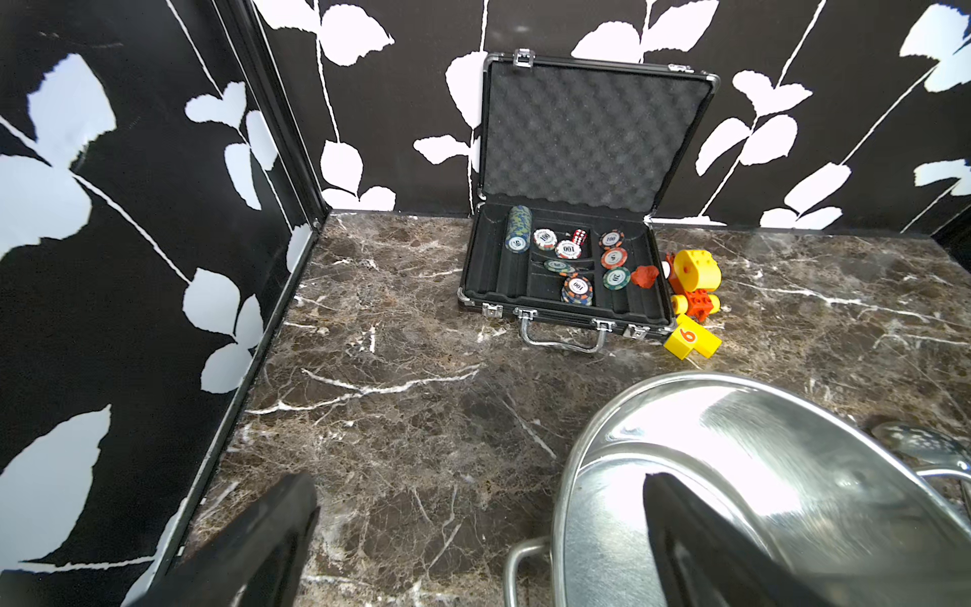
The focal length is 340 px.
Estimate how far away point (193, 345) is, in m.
0.40
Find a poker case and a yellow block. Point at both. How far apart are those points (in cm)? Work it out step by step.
Poker case: pixel (588, 127), depth ≈ 49.3 cm
Yellow block: pixel (696, 268), depth ≈ 47.1 cm
Offset across the image ≈ 24.0 cm
Depth offset = 49.3 − 47.1 = 2.2 cm
Straight-line distance = √(offset across the image² + depth offset²) = √(24.0² + 2.2²) = 24.1 cm
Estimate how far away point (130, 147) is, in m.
0.32
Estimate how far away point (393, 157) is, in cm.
58.1
